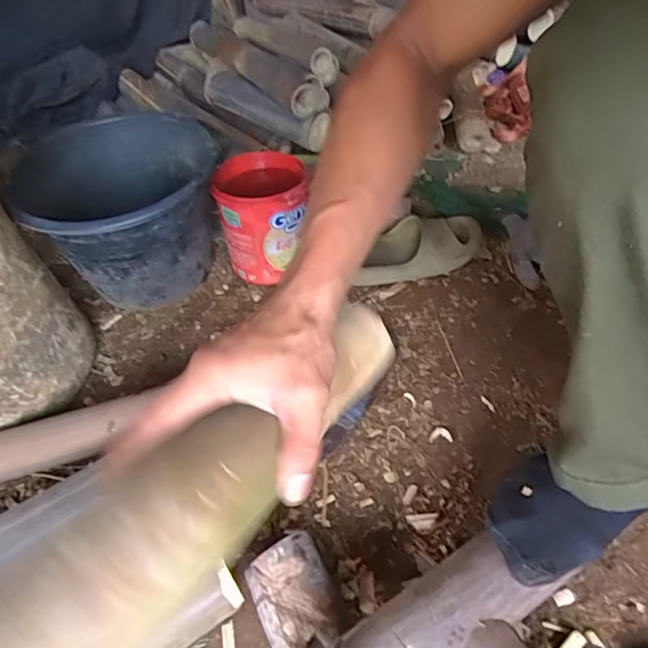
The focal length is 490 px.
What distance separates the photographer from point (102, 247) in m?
0.627

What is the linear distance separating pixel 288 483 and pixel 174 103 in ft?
3.322

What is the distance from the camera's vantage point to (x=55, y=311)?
61.6 centimetres

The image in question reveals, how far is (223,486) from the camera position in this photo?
0.242 meters

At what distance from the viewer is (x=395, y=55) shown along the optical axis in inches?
13.59

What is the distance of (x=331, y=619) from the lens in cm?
41.7

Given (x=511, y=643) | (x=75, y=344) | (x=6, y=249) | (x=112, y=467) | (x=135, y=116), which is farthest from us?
(x=135, y=116)

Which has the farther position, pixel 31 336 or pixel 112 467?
pixel 31 336

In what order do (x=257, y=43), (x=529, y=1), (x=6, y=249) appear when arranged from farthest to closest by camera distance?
(x=257, y=43) → (x=6, y=249) → (x=529, y=1)

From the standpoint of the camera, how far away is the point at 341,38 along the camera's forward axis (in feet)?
3.361

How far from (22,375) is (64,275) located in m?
0.305

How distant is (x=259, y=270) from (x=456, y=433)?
0.376 meters

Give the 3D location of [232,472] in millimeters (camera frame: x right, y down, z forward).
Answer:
(-46, 75, 248)

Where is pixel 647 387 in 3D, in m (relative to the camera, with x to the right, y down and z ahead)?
(0.191, 0.037, 0.290)

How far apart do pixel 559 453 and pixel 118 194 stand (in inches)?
29.94

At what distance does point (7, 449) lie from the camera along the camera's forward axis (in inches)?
21.79

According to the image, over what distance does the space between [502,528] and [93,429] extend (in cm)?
44.5

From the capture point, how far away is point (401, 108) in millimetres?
354

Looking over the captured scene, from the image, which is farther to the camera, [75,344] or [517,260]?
[517,260]

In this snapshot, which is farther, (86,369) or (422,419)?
(86,369)

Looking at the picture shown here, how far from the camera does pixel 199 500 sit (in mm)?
230

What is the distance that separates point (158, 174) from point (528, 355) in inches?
24.94

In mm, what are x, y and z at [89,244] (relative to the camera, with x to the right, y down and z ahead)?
(-296, -100, 619)
